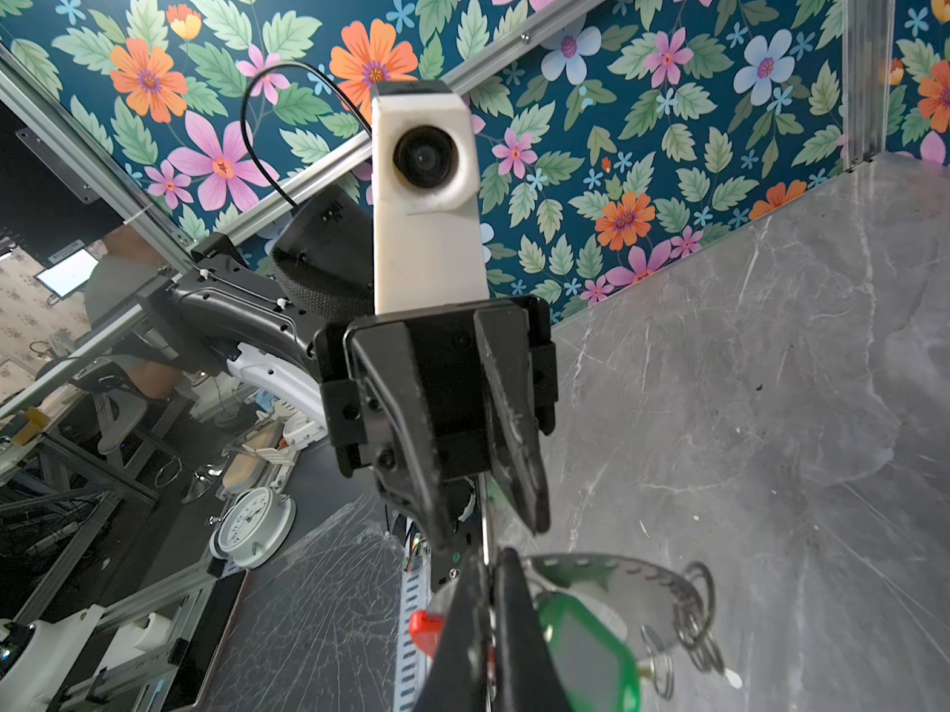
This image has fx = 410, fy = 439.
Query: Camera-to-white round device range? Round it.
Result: 66 cm
